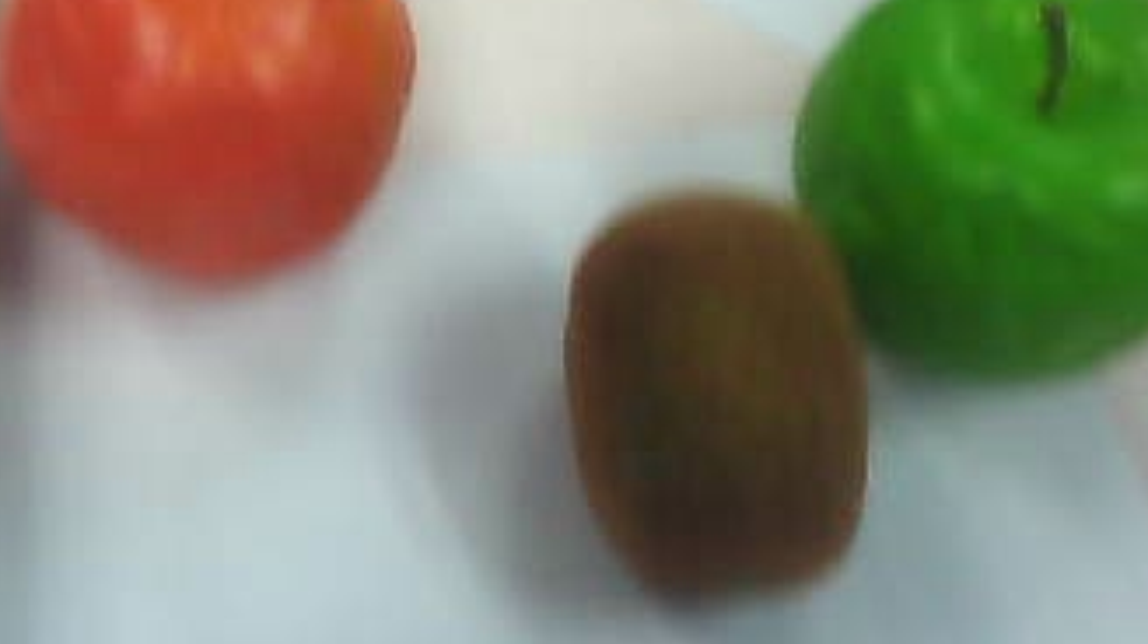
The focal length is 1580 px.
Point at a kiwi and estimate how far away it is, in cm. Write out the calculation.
Location: (719, 390)
Edge pixels: (696, 193), (737, 586)
Apparent size = sqrt((737 - 696)^2 + (586 - 193)^2) = 395 px
Actual size ≈ 6.7 cm
Depth = focal length * actual size / apparent size = 1580 * 6.7 / 395 = 26.8 cm
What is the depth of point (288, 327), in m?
0.312
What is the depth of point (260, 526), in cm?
29.0
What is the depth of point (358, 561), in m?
0.289
